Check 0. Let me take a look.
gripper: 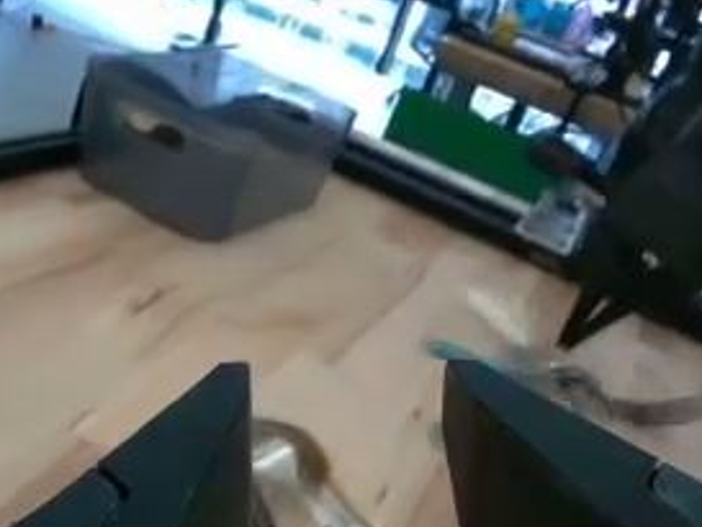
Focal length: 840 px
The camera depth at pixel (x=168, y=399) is 37.8 cm.
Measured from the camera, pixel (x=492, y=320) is 59.8 cm away.
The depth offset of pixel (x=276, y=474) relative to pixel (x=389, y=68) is -362.8 cm.
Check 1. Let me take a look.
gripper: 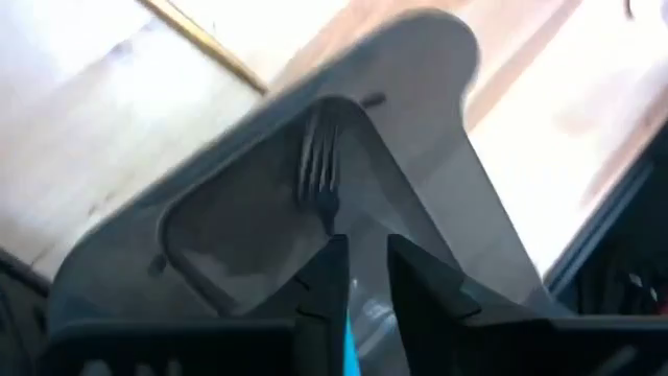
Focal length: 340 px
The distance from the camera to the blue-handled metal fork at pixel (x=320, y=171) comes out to 17.8 cm.
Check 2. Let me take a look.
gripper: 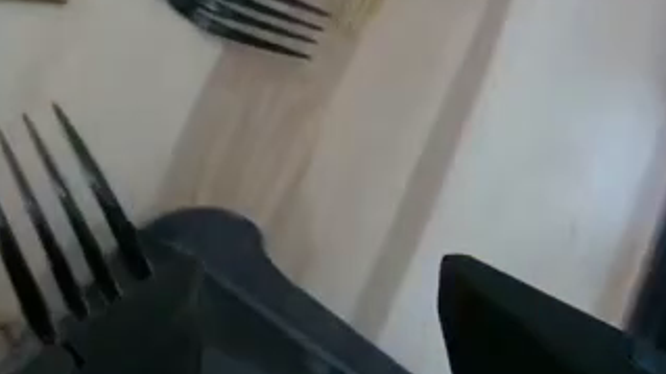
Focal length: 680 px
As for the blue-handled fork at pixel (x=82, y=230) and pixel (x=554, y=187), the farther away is pixel (x=554, y=187).
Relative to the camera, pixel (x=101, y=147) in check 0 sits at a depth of 54.9 cm.
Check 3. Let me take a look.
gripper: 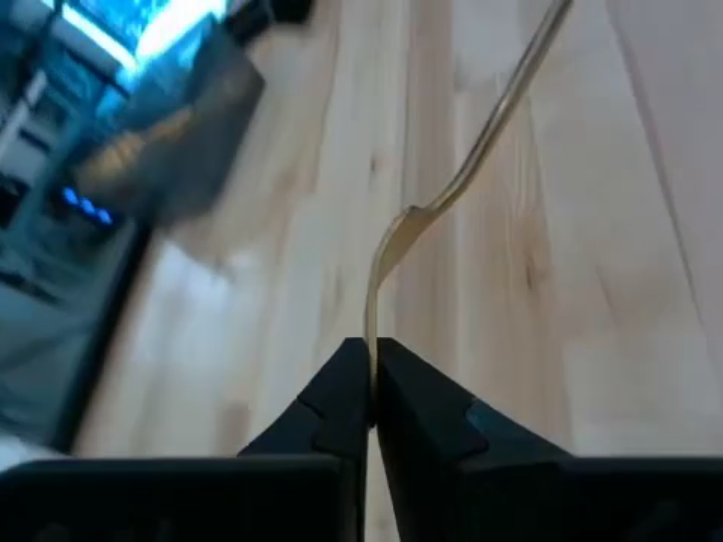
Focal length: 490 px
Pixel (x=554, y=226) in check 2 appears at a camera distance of 30.6 cm.
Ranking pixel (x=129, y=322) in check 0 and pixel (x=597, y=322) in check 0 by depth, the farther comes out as pixel (x=597, y=322) in check 0.
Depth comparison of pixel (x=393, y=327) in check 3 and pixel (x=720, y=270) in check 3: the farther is pixel (x=393, y=327) in check 3.
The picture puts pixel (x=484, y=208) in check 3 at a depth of 24.7 cm.
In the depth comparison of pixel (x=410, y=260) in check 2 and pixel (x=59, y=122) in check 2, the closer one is pixel (x=59, y=122) in check 2.
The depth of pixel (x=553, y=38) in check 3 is 27.1 cm.
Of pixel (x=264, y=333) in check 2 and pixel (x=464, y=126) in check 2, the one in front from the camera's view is pixel (x=264, y=333) in check 2.
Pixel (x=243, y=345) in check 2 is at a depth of 23.3 cm.
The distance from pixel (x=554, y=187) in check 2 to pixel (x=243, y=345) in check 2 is 15.5 cm.
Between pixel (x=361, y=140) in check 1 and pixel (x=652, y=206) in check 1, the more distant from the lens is pixel (x=652, y=206) in check 1.
